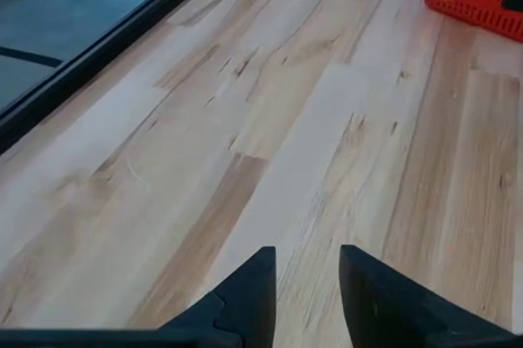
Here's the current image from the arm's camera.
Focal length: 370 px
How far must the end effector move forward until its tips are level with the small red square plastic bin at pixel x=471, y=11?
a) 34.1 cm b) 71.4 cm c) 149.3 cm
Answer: a
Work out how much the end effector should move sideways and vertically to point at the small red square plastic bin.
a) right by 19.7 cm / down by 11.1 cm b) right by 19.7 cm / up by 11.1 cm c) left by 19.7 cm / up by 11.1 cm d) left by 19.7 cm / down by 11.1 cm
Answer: b
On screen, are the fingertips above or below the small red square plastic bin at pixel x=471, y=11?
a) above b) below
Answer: b
